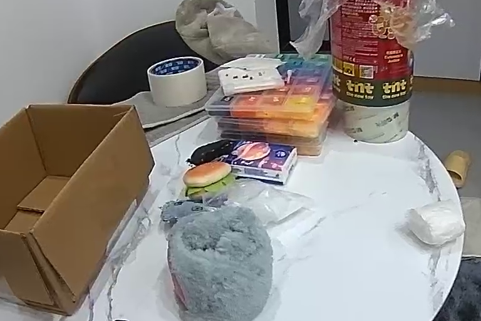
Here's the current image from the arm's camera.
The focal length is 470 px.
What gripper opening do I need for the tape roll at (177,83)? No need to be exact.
8 centimeters
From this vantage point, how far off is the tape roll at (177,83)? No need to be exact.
64 centimeters from the camera.
